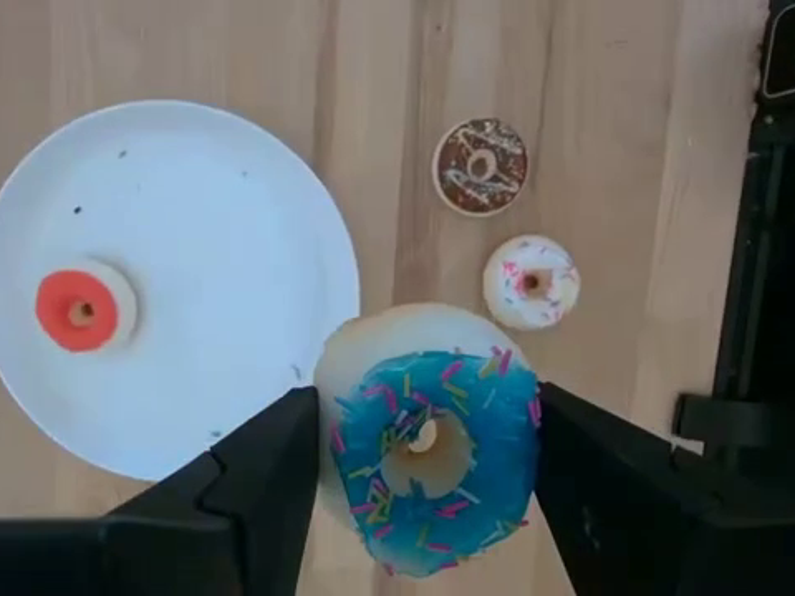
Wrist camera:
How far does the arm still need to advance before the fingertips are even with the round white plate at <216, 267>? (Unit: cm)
About 17.8cm, forward only.
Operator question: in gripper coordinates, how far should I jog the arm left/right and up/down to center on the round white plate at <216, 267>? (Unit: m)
Go 0.091m to the left and 0.024m down.
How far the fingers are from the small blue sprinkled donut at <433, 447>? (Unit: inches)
My estimate: 0.5in.
